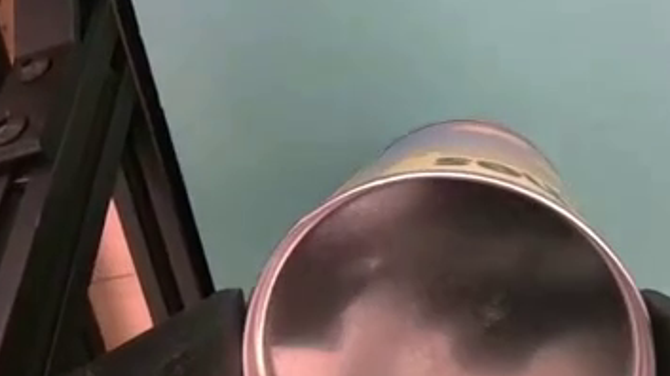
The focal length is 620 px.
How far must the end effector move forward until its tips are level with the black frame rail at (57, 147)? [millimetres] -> Around 42 mm
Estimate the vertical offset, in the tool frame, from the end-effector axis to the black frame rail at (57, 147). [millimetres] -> Up by 20 mm
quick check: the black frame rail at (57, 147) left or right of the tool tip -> Left
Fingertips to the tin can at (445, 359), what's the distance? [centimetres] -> Around 0.8 cm
